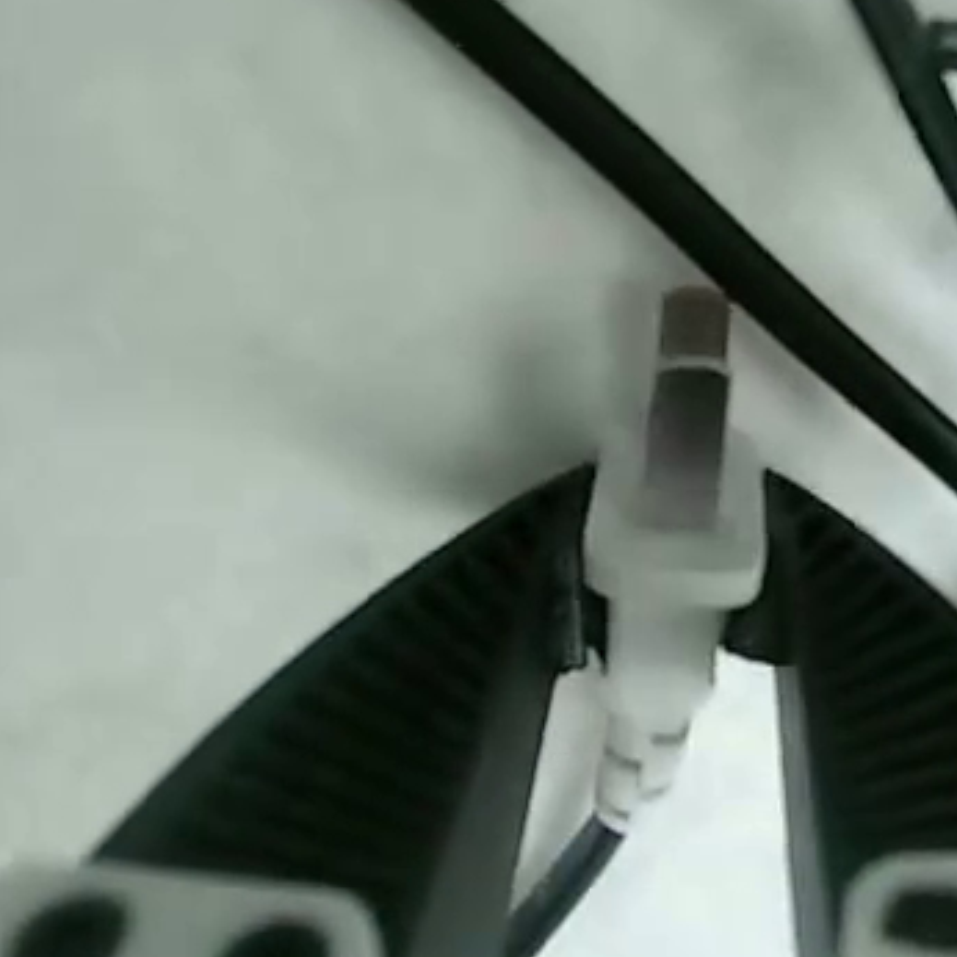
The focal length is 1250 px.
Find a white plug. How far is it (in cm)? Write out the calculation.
Position in the image: (673, 521)
Edge pixels: (674, 294), (674, 775)
Apparent span = 775 − 294 = 481 px
Real span ≈ 4.9 cm
Depth = focal length × real span / apparent span = 1250 × 4.9 / 481 = 12.7 cm
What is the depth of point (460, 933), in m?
0.092
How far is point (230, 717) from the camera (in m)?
0.096
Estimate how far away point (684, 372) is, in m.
0.109
